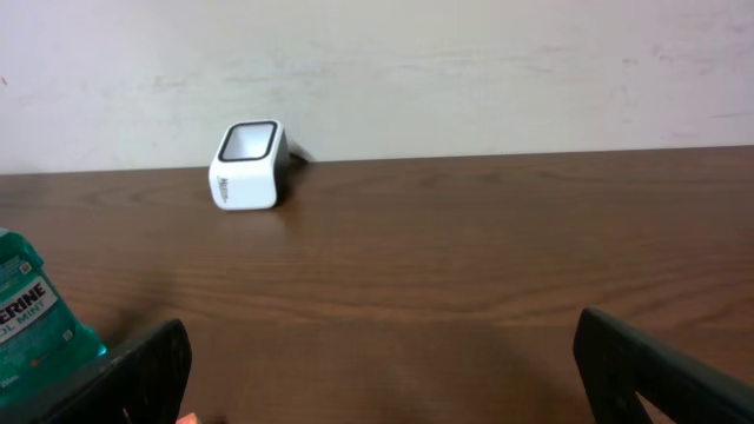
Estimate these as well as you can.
Input: How far forward until the jaws are level with the mint-green pack at pixel [48, 345]? Reply in plain English.
Output: The mint-green pack at pixel [48, 345] is 0.126 m ahead.
Input: left or right of the jaws: the mint-green pack at pixel [48, 345]
Reply in plain English.
Output: I'd say left.
